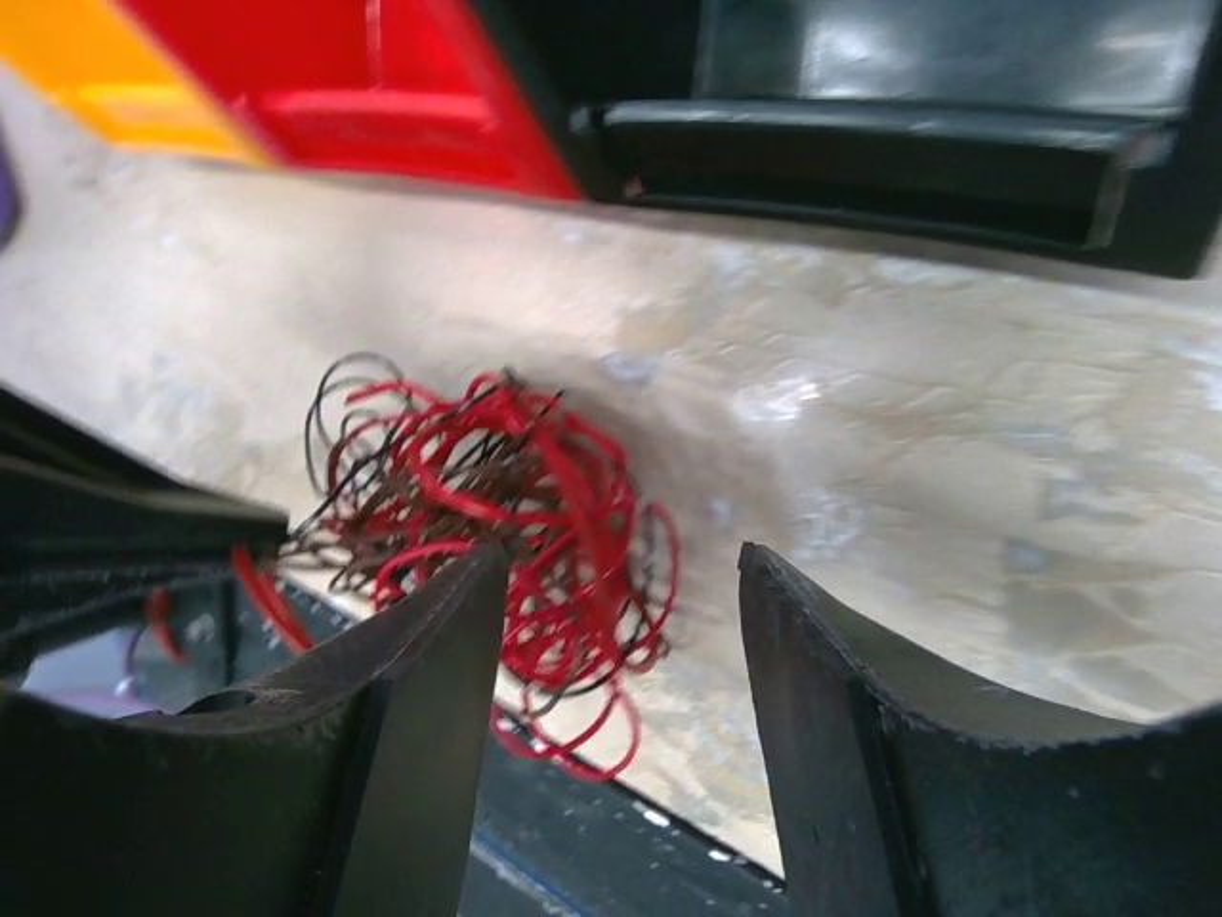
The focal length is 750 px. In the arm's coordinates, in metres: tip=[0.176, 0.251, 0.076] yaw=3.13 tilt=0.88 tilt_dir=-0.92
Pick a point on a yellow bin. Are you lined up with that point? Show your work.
Yellow bin: pixel (79, 48)
Going straight down, the gripper lands at: (765, 494)
Offset right in the picture: about -0.255 m
Offset up in the picture: about 0.141 m
Picture right, in the arm's axes = (cos(yaw), sin(yaw)) = (cos(3.13), sin(3.13)) = (-1.000, 0.012)
Picture up, in the arm's axes = (-sin(yaw), cos(yaw)) = (-0.012, -1.000)
Move = offset right * picture right + offset up * picture up = -0.255 * (-1.000, 0.012) + 0.141 * (-0.012, -1.000) = (0.253, -0.144) m
Target = tip + move = (0.176, 0.251) + (0.253, -0.144) = (0.429, 0.107) m
Length of the move = sqrt(0.253^2 + (-0.144)^2) = 0.291 m
Lined up (within 0.02 m)? 0.291 >= 0.02, so no
